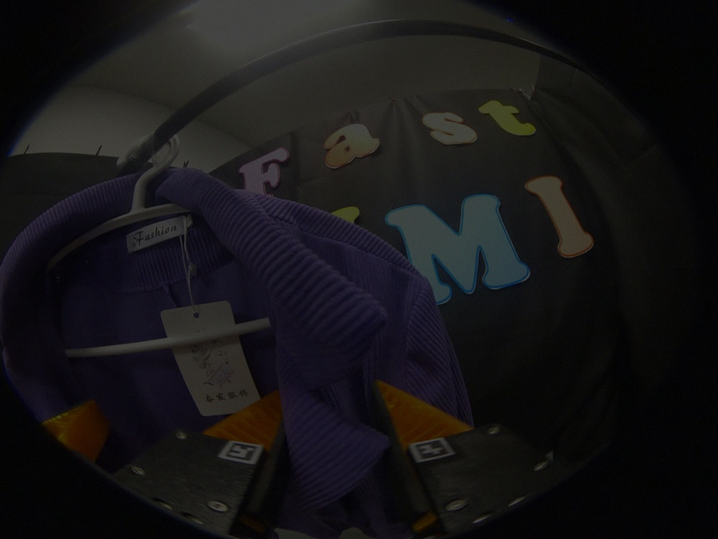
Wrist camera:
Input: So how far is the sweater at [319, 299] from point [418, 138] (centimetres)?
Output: 86.7 cm
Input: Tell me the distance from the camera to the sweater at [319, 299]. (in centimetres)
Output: 8.1 cm
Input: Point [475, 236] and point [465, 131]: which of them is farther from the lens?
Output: point [465, 131]
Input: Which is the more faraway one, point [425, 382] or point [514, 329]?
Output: point [514, 329]
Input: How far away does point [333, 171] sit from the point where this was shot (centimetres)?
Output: 79.7 cm
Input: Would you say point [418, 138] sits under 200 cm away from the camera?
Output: yes
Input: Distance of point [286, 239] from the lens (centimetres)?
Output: 9.0 cm
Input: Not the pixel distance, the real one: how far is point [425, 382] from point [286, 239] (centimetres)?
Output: 13.4 cm
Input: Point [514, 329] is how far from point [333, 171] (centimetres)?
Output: 79.4 cm
